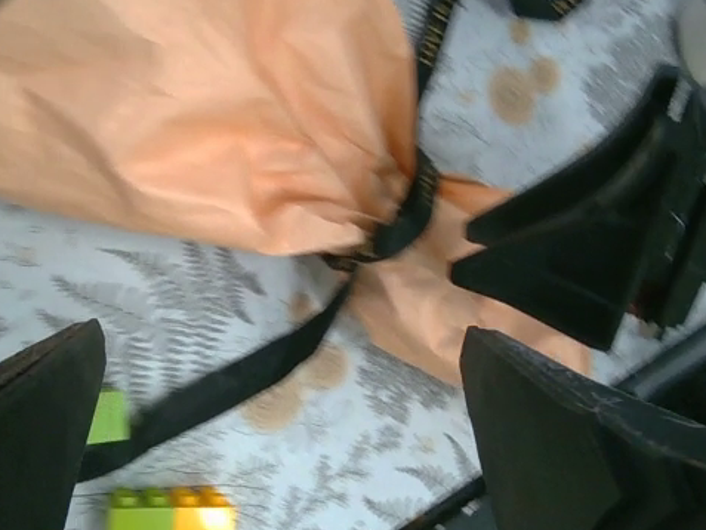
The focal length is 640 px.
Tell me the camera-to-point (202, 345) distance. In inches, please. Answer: 14.2 in
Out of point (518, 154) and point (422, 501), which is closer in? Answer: point (422, 501)
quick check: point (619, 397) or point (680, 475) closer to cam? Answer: point (680, 475)
